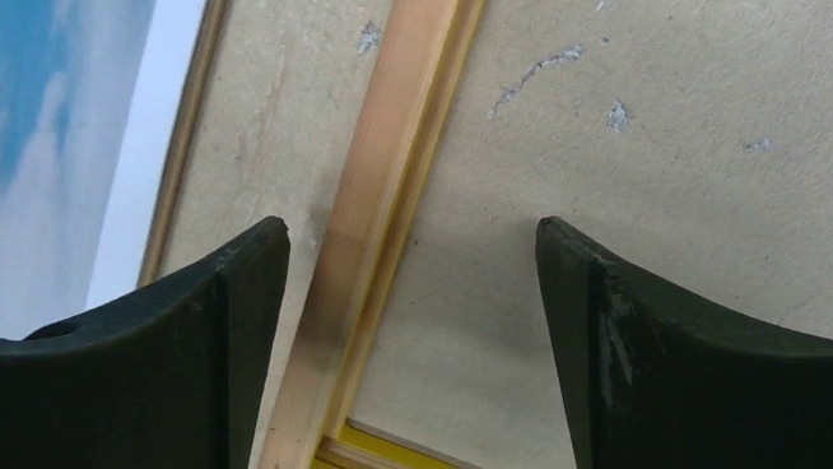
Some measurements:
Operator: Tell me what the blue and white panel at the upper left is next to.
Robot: A thin brown strip.
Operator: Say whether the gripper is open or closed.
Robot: It is open.
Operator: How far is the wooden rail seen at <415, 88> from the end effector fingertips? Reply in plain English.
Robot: The gap from the gripper tips to the wooden rail seen at <415, 88> is around 3.8 centimetres.
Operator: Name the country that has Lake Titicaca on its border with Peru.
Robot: Bolivia shares Lake Titicaca with Peru.
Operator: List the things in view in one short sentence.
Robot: Two black gripper fingers, wooden strips, a yellow edge, a scuffed beige surface and part of a blue and white picture-like panel are in view.
